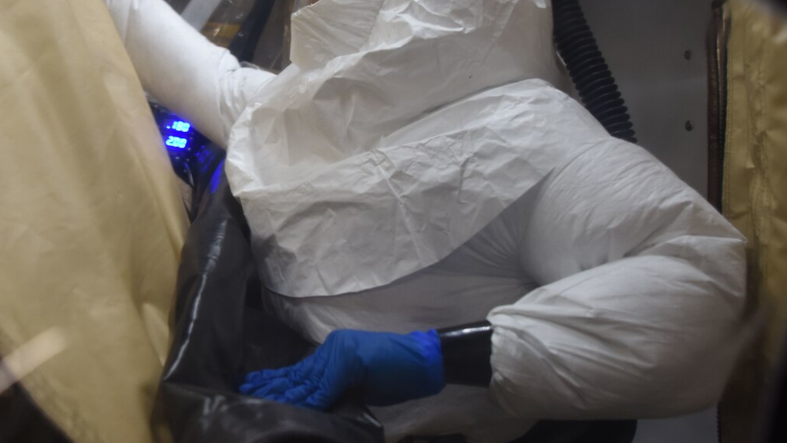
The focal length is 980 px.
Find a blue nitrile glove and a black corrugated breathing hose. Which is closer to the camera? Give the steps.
Blue nitrile glove: pixel (356, 370), depth ≈ 101.0 cm
Black corrugated breathing hose: pixel (584, 58), depth ≈ 124.6 cm
Compare the depths: 101.0 < 124.6
Closer to the camera: blue nitrile glove
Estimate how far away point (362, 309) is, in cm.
114.4
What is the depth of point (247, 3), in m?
1.84
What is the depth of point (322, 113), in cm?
121.9
